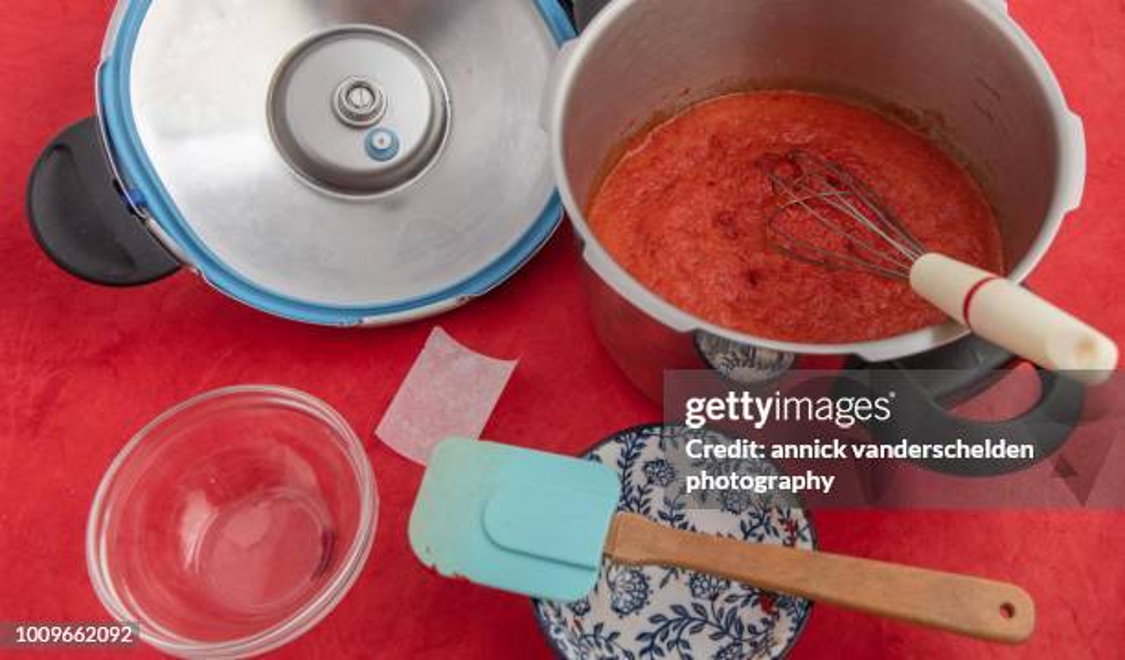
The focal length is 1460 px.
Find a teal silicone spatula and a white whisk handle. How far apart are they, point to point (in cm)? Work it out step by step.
Teal silicone spatula: pixel (581, 528), depth ≈ 61.5 cm
White whisk handle: pixel (1015, 318), depth ≈ 52.5 cm
Difference in the image plane ≈ 17.8 cm
Depth difference = 61.5 - 52.5 = 9.0 cm
Total distance = √(difference in the image plane² + depth difference²) = √(17.8² + 9.0²) = 19.9 cm
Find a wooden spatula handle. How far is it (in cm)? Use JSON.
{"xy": [837, 580], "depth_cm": 58.7}
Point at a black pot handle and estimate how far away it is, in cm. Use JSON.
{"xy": [964, 385], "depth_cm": 62.2}
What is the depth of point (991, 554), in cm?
67.6
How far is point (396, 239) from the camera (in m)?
0.74
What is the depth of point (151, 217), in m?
0.69
